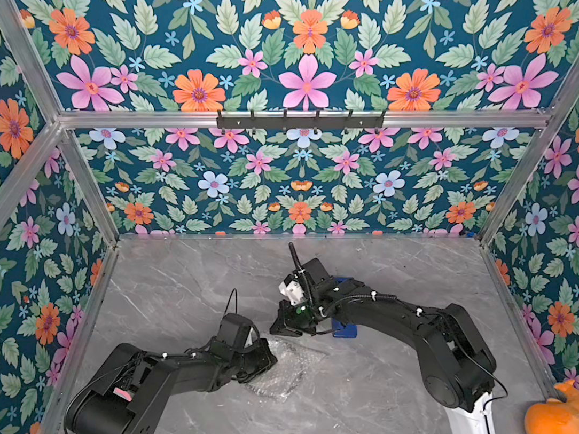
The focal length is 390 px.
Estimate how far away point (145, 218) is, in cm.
121.2
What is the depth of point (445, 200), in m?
1.17
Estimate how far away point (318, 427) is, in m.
0.86
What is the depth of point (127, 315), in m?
1.05
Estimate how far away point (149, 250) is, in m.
1.20
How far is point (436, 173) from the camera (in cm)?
109.8
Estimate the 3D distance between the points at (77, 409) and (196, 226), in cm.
81.7
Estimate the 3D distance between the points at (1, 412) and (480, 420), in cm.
89.5
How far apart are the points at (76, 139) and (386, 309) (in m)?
0.88
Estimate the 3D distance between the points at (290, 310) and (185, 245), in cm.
49.4
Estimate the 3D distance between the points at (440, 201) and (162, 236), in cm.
86.6
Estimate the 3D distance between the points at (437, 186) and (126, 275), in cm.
93.3
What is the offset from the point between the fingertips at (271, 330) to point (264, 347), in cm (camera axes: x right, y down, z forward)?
-1.3, 2.3, -8.8
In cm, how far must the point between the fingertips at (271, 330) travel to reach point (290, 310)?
10.2
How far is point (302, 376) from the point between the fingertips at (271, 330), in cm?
12.9
